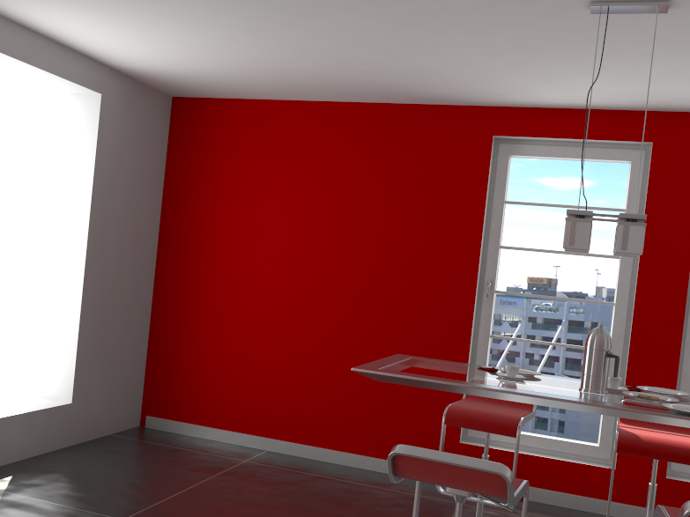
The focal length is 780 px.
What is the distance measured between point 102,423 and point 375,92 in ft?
10.0

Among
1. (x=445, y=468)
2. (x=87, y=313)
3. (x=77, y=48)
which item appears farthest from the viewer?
(x=87, y=313)

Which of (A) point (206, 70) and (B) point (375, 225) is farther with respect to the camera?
(B) point (375, 225)

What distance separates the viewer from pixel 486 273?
5435 mm

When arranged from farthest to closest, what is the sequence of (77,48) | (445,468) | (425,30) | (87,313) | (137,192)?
(137,192), (87,313), (77,48), (425,30), (445,468)

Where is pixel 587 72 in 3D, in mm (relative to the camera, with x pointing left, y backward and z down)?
(-1320, -4349, -1012)

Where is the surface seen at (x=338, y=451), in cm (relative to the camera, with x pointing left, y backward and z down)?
(4, -558, 139)

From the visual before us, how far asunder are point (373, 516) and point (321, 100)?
9.67ft

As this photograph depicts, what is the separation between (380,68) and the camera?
467cm

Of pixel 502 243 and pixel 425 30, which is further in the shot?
pixel 502 243

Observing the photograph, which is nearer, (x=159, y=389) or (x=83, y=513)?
(x=83, y=513)

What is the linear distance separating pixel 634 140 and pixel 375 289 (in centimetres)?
195

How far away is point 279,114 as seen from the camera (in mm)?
5833

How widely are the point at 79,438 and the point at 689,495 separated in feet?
13.2

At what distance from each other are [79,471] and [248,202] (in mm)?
2285

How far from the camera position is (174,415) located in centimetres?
599

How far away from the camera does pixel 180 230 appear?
19.8 ft

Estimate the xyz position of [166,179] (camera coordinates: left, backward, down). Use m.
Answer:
(1.39, -6.09, -0.62)

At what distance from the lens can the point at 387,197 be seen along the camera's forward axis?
5.56m

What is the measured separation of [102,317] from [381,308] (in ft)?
6.48

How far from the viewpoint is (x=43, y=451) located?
498 cm

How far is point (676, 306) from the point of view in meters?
4.97

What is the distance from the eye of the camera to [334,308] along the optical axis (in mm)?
5636
